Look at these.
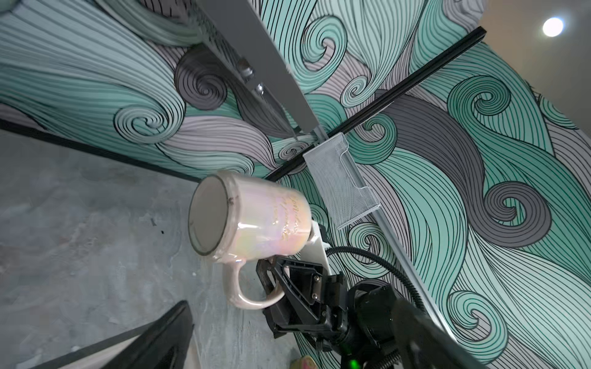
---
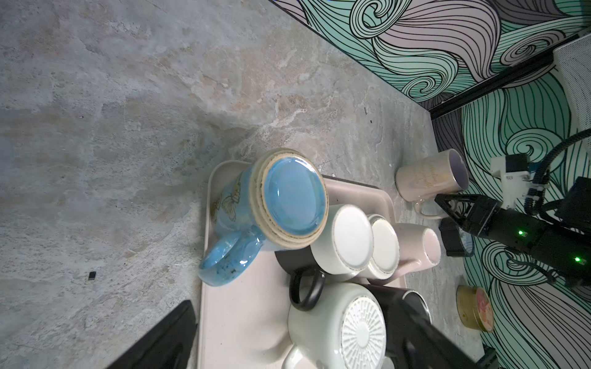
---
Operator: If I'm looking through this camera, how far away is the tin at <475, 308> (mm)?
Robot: 505 mm
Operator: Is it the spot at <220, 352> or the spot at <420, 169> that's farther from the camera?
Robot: the spot at <420, 169>
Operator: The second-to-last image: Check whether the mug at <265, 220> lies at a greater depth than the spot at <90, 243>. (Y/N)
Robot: N
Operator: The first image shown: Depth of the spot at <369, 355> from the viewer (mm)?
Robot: 288 mm
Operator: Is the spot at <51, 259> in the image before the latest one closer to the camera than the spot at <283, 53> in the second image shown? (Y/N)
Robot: Y
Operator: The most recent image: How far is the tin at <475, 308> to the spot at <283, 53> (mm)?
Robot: 696 mm
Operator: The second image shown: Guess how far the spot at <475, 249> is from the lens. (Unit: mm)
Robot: 659 mm
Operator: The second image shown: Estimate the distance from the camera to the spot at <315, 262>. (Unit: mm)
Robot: 230 mm
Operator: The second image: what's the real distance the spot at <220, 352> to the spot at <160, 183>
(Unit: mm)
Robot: 180 mm
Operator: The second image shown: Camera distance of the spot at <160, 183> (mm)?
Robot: 226 mm
